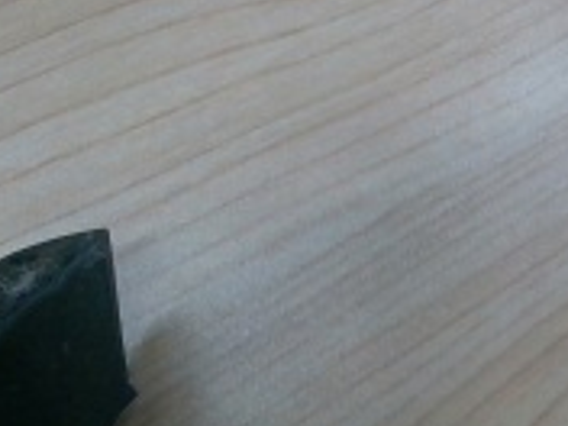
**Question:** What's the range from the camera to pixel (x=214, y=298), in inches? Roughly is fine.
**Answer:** Pixel (x=214, y=298) lies at roughly 4 inches from the camera.

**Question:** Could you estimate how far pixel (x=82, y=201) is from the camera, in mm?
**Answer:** The depth of pixel (x=82, y=201) is 115 millimetres.

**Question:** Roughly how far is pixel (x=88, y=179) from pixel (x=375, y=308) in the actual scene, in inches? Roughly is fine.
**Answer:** Measured in 3D, the distance from pixel (x=88, y=179) to pixel (x=375, y=308) is 2 inches.

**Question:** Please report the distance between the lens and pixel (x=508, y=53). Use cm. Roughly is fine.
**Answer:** The estimated depth of pixel (x=508, y=53) from the camera is 12 centimetres.

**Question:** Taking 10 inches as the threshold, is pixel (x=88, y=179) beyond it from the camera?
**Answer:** No

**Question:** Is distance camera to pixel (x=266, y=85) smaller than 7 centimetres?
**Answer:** No

